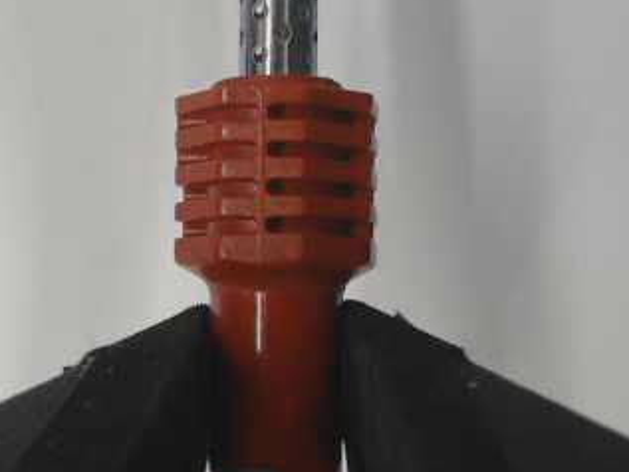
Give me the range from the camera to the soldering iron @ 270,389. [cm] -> 15 centimetres.
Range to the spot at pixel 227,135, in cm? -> Roughly 15 centimetres.
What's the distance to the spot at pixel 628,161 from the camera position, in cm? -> I'd estimate 22 centimetres.
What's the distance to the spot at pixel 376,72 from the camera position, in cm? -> It's 21 centimetres away.
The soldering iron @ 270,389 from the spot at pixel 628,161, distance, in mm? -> Best guess: 96 millimetres.
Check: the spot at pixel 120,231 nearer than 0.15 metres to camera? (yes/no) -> no
